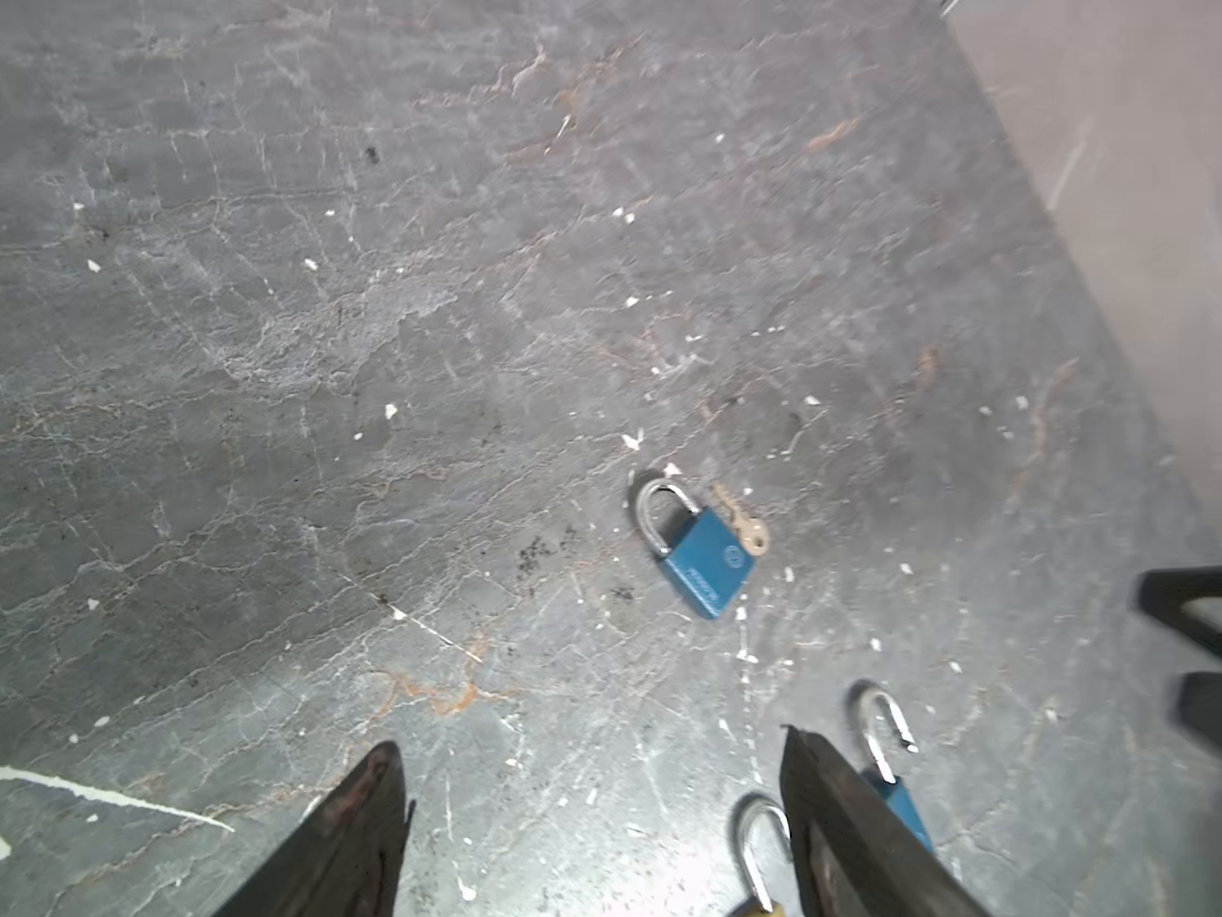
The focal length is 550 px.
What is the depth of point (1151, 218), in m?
0.501
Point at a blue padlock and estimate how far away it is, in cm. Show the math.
Position in the image: (708, 564)
Edges: (661, 567), (718, 517)
Size in pixels = √((718 − 661)² + (567 − 517)²) = 76 px
Real size ≈ 3.7 cm
Distance from the camera = focal length × real size ÷ size in pixels = 550 × 3.7 ÷ 76 = 26.8 cm
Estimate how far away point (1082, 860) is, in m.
0.304
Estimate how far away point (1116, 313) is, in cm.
53.1
